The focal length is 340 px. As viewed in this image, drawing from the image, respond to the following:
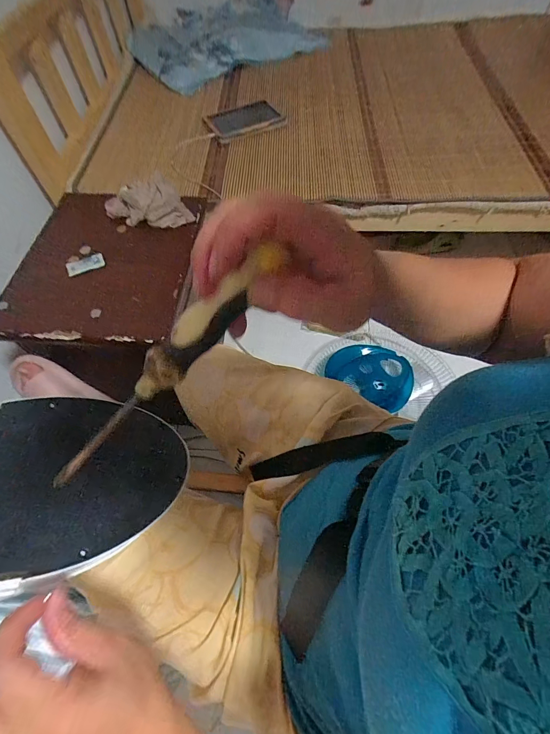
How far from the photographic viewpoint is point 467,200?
2.890 feet

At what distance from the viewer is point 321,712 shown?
271 mm

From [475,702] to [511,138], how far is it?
4.427 ft

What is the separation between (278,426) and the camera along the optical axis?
0.46 metres

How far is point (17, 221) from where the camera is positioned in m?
0.85

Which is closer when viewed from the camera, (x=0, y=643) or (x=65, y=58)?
(x=0, y=643)

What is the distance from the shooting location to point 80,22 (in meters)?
1.05

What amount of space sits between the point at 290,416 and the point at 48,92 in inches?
44.46

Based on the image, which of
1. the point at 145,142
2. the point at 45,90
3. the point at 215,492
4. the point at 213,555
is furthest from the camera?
the point at 145,142

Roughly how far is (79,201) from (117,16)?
1069 millimetres

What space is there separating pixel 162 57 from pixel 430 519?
164.1 centimetres

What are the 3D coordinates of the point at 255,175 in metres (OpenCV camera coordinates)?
(-0.064, -0.625, 1.128)

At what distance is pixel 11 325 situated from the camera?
60.9 centimetres

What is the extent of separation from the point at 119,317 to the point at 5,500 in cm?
40.8

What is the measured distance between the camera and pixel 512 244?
1.17 m

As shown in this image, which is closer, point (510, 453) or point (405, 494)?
point (510, 453)

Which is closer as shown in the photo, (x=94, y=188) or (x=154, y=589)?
(x=154, y=589)

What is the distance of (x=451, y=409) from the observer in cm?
24.7

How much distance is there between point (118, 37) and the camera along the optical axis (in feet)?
4.06

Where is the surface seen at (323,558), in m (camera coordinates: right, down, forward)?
(0.041, 0.160, 0.288)

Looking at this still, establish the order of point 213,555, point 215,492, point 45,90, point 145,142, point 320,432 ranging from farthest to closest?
1. point 145,142
2. point 45,90
3. point 215,492
4. point 320,432
5. point 213,555

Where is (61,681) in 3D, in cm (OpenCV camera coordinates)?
(-11.6, 17.1, 18.7)

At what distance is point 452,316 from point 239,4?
1.52 meters
